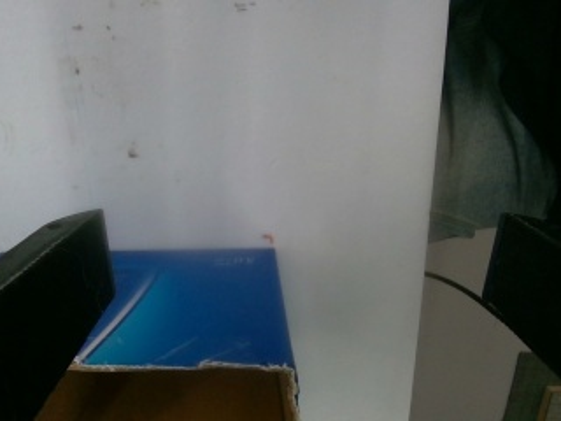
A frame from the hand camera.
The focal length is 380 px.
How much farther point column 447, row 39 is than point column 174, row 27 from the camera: 6 in.
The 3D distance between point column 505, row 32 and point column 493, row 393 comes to 47 in.
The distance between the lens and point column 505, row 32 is 15 in.
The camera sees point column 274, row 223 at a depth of 13 in.
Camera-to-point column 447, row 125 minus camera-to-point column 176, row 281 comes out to 6 in.
